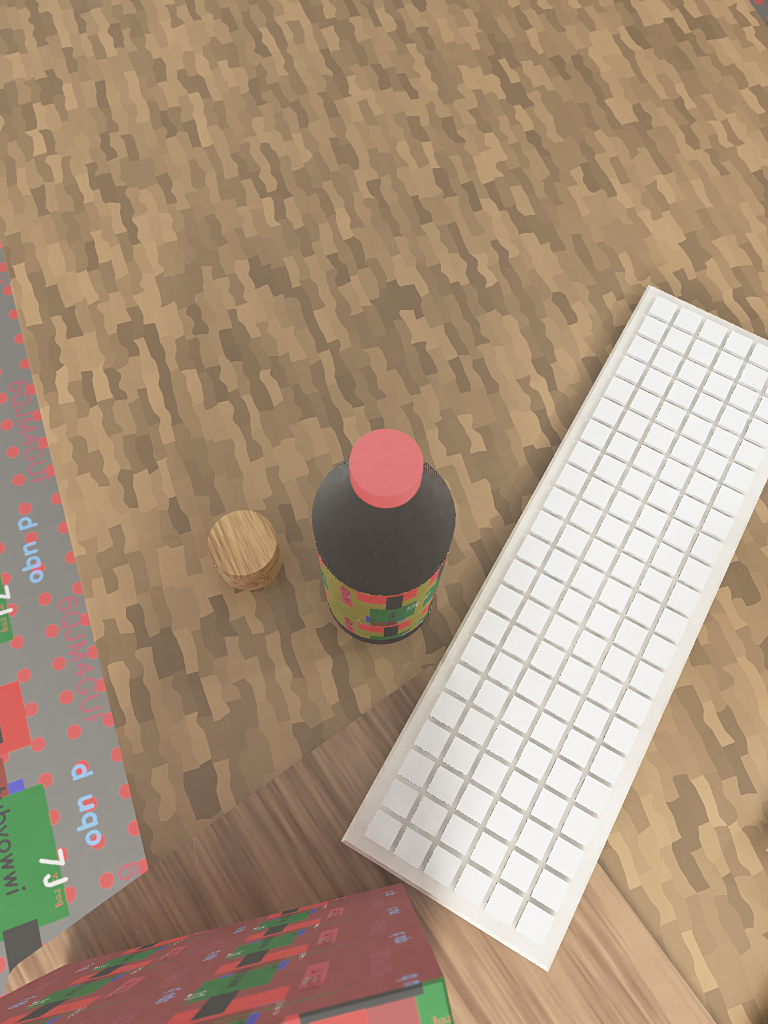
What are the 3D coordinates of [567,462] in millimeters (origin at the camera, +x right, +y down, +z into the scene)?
(122, -33, 537)

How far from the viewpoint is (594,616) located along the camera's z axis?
49.9 centimetres

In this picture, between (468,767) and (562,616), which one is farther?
(562,616)

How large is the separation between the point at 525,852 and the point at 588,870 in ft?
0.118

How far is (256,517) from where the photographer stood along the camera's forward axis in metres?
0.500

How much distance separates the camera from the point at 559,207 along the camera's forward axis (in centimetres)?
63.0

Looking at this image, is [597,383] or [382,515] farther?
[597,383]

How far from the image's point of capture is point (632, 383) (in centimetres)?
55.9

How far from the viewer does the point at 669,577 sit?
0.511 m

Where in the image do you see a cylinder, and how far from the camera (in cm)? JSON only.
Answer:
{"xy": [245, 549], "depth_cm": 49.3}

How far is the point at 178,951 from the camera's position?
381 millimetres

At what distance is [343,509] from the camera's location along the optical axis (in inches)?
14.09

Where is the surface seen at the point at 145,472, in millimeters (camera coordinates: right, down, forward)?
(-161, -27, 548)

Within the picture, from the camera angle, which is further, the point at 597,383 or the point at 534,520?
the point at 597,383

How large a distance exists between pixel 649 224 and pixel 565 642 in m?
0.343

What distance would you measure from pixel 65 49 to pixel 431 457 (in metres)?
0.477

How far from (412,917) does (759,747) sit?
282mm

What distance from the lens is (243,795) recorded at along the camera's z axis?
0.477 m
